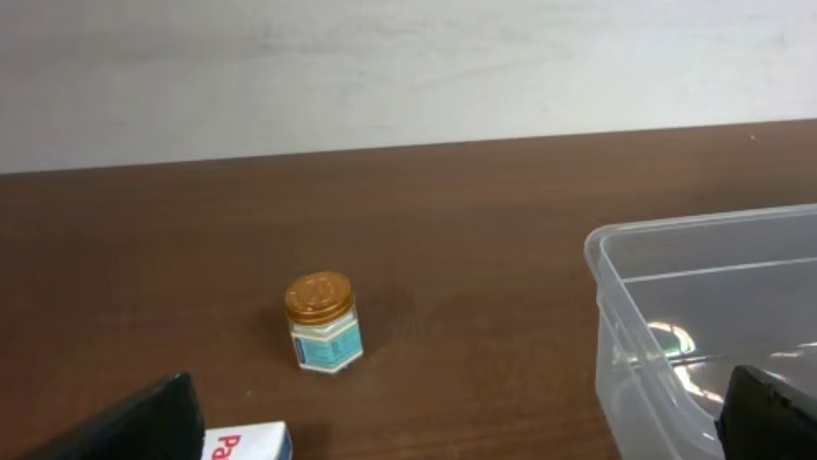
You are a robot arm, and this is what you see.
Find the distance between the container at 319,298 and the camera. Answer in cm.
30.8 centimetres from the camera.
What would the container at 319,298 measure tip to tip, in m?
Estimated 0.060 metres.
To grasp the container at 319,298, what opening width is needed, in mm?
That'd be about 37 millimetres.
